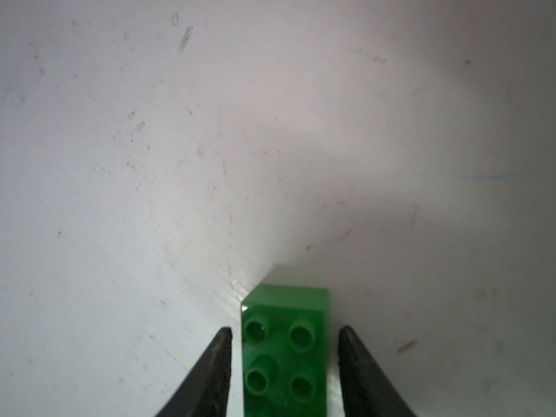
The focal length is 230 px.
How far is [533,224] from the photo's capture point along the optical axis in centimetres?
7.7

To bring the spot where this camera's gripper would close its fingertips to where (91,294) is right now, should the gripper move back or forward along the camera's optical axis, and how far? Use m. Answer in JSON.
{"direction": "forward", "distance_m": 0.035}

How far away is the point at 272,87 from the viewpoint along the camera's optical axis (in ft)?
0.323

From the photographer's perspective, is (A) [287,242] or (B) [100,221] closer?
(A) [287,242]

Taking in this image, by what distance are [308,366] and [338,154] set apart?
7.3cm

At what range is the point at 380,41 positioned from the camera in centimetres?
8.7

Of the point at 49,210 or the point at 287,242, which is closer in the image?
the point at 287,242

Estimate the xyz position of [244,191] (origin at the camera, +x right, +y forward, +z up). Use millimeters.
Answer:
(-14, 104, 7)

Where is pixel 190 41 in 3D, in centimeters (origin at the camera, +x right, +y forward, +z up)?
(-4.0, 10.8, 7.2)

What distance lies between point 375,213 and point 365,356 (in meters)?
0.047

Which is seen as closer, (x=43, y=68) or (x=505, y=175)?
(x=505, y=175)

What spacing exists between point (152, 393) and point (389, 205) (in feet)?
0.473

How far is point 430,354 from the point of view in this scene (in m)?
0.088

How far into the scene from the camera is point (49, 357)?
0.466ft

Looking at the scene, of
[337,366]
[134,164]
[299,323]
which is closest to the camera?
[299,323]

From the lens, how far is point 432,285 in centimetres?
8.7

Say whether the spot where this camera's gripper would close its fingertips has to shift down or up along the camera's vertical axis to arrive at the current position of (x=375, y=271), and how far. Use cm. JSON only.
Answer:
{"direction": "up", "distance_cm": 2.6}

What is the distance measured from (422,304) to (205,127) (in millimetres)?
114

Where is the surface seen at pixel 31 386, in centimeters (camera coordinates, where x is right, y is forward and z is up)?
(-14.9, 14.7, -10.0)

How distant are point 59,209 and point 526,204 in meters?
0.215

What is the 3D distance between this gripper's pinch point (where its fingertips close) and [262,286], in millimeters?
22

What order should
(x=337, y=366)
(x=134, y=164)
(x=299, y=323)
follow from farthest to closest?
(x=134, y=164), (x=337, y=366), (x=299, y=323)

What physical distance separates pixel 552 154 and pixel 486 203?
24 millimetres

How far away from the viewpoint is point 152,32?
11.4 cm

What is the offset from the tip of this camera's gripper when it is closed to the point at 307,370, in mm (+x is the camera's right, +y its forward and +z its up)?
(6, -15, -2)

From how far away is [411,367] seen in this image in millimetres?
90

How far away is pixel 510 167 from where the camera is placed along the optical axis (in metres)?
0.078
